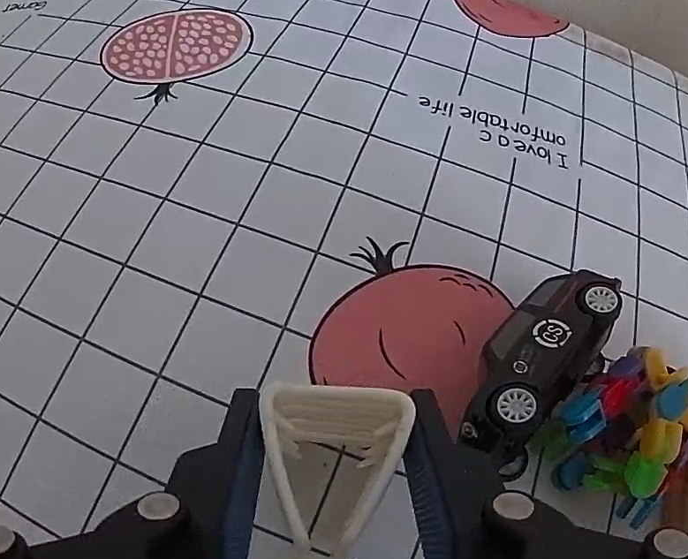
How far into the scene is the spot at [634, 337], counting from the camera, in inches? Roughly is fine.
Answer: About 7 inches.
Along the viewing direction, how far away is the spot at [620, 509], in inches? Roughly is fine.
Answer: That's 6 inches.
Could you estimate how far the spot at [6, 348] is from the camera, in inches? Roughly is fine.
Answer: The depth is 6 inches.
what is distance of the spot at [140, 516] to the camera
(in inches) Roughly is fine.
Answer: It's roughly 3 inches from the lens.
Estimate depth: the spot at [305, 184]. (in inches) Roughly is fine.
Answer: 8 inches.
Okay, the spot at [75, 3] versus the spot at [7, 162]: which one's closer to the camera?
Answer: That's the spot at [7, 162].
